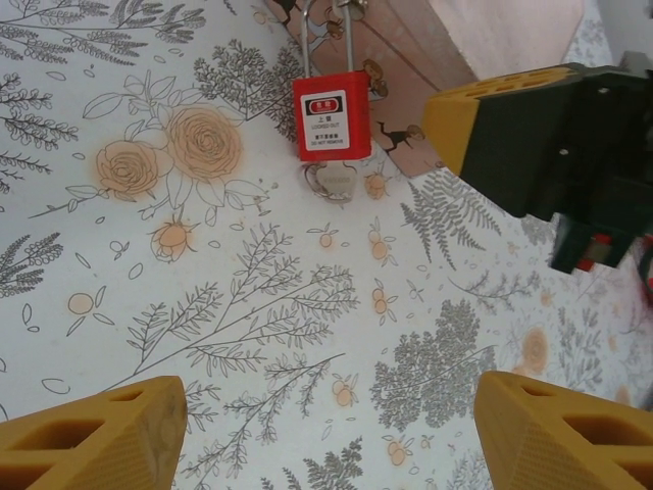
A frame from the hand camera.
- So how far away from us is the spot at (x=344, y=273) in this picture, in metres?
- Maybe 0.252 m.
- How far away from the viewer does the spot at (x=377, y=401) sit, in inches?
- The spot at (x=377, y=401) sits about 10.0 in away.
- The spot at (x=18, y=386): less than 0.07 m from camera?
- No.
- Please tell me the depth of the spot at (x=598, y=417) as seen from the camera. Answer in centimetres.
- Estimated at 7.0 cm.
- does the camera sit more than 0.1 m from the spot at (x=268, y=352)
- Yes.
